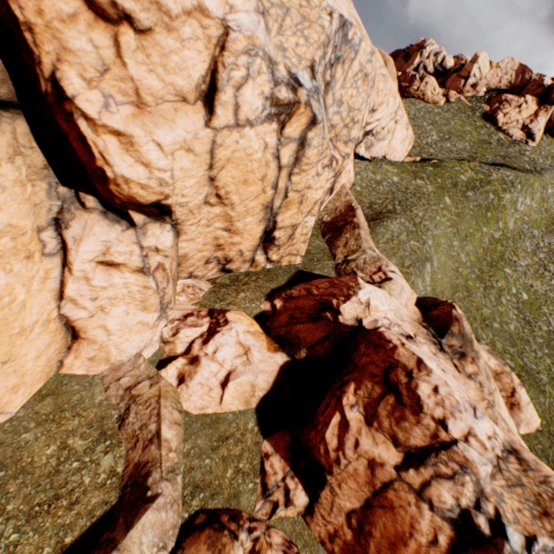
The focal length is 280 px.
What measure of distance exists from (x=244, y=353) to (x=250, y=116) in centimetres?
1139

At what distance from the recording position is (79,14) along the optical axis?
26.5 ft

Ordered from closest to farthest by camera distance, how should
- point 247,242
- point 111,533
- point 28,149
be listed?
1. point 111,533
2. point 28,149
3. point 247,242

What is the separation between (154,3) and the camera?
8.58 meters

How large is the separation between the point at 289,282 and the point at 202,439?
11.6m

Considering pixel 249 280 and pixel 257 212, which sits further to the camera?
pixel 249 280

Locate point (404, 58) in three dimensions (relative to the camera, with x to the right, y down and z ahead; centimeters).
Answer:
(3520, -6026, 7638)

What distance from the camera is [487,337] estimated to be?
26703 millimetres

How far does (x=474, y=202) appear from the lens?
36.7 meters

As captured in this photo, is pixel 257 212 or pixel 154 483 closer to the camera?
pixel 154 483

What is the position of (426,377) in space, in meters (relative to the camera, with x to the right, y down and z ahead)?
(6.75, 4.56, 12.52)

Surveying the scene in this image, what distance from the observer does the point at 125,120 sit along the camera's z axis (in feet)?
31.9

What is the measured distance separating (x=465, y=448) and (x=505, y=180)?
43.9m

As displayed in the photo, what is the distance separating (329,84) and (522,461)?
65.8ft

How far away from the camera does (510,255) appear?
36406 mm

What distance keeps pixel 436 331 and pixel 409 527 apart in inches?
559

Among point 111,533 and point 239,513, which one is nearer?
point 111,533

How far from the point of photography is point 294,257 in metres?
22.0

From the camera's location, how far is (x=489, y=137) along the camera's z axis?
58.6 m

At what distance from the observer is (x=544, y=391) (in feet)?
80.3

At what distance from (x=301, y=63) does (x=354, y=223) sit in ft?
47.7

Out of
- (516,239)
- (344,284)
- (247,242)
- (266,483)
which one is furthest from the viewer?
(516,239)

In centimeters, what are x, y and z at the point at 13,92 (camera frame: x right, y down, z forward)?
(-920, -645, 966)
